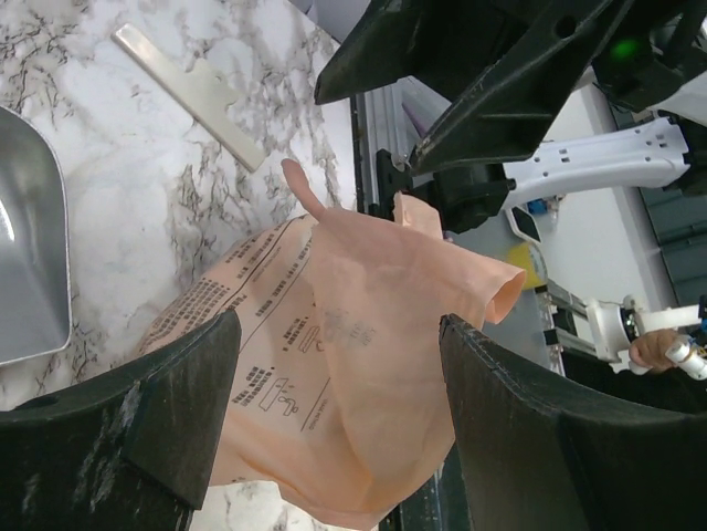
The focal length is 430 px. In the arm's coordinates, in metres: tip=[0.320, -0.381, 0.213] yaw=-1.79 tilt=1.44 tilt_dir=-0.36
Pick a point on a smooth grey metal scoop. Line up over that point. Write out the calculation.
Smooth grey metal scoop: pixel (28, 254)
Going straight down, the gripper lands at: (126, 405)
Gap right in the image ~ -0.077 m
Gap up in the image ~ 0.072 m
Image right, in the arm's axes = (cos(yaw), sin(yaw)) = (cos(-1.79), sin(-1.79)) = (-0.217, -0.976)
Image up, in the arm's axes = (-sin(yaw), cos(yaw)) = (0.976, -0.217)
Move = gap right * image right + gap up * image up = -0.077 * (-0.217, -0.976) + 0.072 * (0.976, -0.217) = (0.087, 0.060) m
Target = tip + move = (0.320, -0.381) + (0.087, 0.060) = (0.407, -0.321) m
Length of the move = sqrt(0.087**2 + 0.060**2) = 0.106 m
Already lined up (within 0.02 m)? 0.106 >= 0.02, so no
